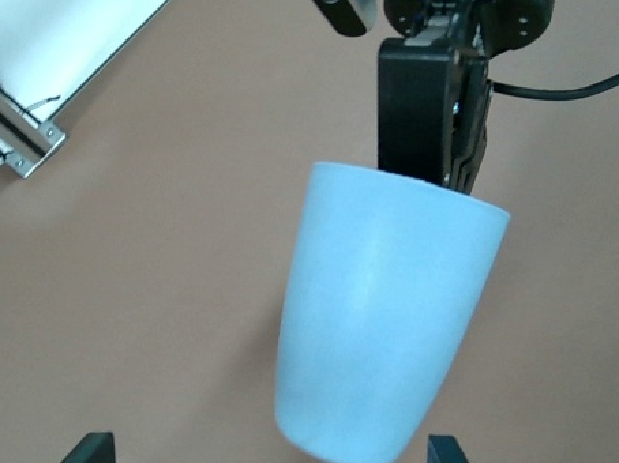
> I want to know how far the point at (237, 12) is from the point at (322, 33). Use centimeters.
12.7
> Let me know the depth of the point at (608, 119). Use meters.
0.740
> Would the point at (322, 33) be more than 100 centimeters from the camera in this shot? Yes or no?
No
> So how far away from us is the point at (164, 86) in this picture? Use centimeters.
75.0
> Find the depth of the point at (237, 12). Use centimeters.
78.4
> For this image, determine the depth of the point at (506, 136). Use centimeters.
73.2
